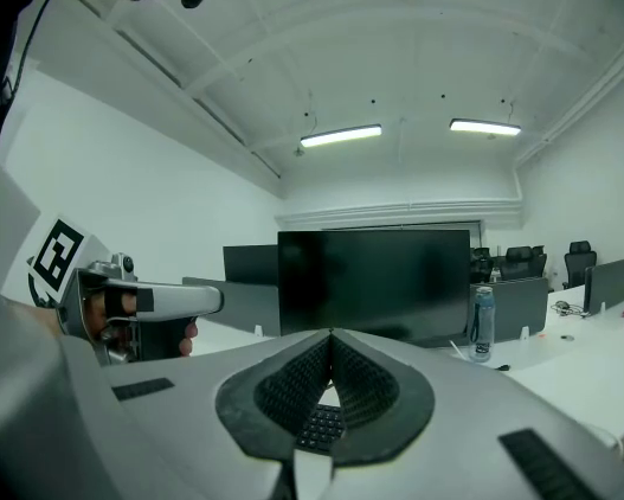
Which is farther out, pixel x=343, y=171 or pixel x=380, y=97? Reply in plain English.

The farther one is pixel x=343, y=171.

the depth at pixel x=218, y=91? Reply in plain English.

I'd say 6.6 feet.

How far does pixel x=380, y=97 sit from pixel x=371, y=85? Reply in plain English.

Around 0.9 feet.

